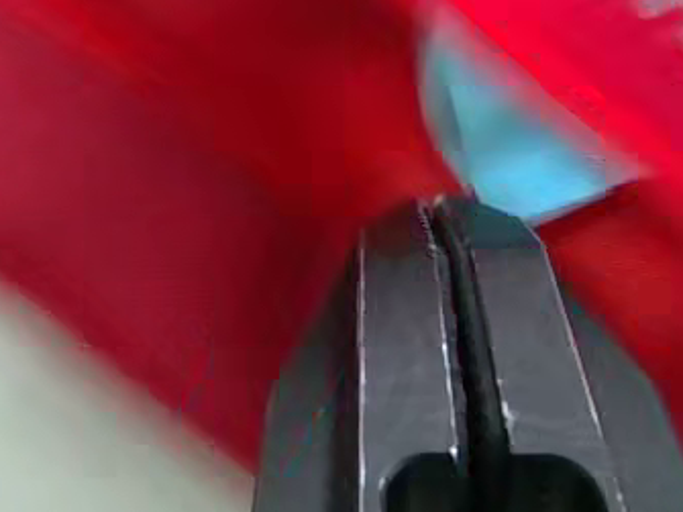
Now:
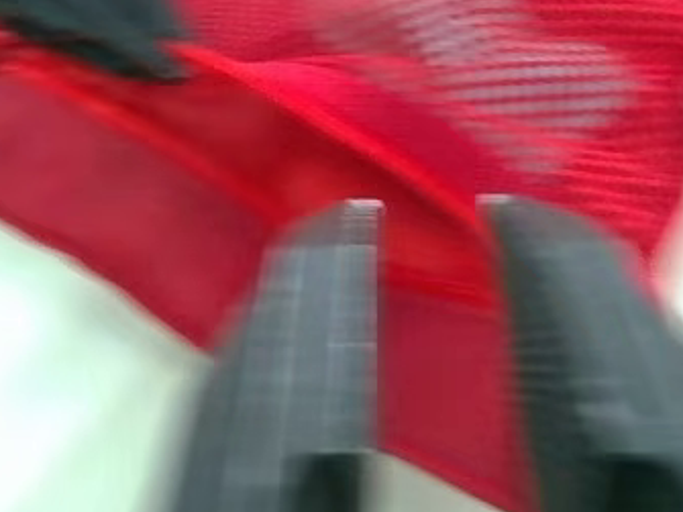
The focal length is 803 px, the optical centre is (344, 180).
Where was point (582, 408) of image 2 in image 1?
on the gripper
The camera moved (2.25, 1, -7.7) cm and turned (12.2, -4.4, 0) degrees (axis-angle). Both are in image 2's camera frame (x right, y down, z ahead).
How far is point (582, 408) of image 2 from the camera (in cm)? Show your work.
Same point in image 1: it moves with the camera, so can't triangulate
Depth: about 6.2 cm
